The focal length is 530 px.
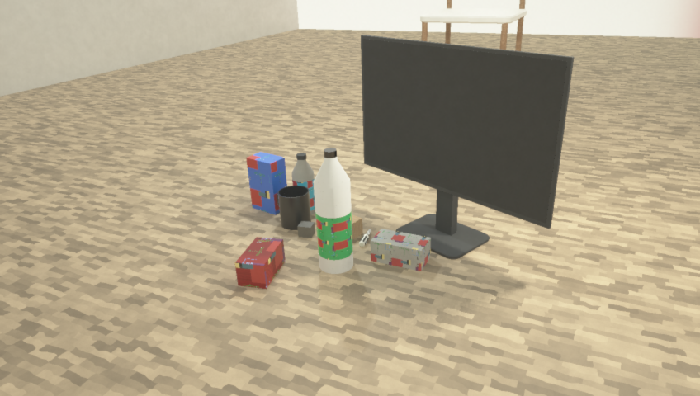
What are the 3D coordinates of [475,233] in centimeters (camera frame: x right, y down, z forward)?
(34.9, 9.7, 146.1)

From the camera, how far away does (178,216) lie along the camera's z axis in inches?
64.98

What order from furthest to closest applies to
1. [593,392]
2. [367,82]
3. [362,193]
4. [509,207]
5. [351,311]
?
[362,193] → [367,82] → [509,207] → [351,311] → [593,392]

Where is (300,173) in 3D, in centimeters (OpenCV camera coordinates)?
(-14.6, -7.2, 156.7)

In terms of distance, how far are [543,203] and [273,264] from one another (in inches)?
25.68

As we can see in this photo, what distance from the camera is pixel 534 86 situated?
3.675 feet

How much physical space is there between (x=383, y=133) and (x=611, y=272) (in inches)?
27.34

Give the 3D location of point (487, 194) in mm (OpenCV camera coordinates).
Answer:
(339, -9, 1301)

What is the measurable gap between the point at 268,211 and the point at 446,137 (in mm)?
618

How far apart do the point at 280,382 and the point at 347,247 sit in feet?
1.331

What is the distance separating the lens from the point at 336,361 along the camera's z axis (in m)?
1.025

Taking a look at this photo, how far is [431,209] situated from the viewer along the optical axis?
1628mm

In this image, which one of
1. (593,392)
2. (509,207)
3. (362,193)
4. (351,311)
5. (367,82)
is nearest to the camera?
(593,392)

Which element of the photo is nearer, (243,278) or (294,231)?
(243,278)

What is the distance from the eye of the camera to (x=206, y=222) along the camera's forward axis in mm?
1606

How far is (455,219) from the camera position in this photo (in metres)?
1.442

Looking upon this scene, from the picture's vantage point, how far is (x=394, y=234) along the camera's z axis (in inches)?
53.70

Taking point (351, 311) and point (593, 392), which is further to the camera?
point (351, 311)

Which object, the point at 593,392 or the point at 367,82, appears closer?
the point at 593,392

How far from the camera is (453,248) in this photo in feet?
4.550

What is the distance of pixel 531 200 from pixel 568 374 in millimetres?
400

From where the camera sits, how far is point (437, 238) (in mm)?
1443

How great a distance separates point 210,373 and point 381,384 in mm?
329
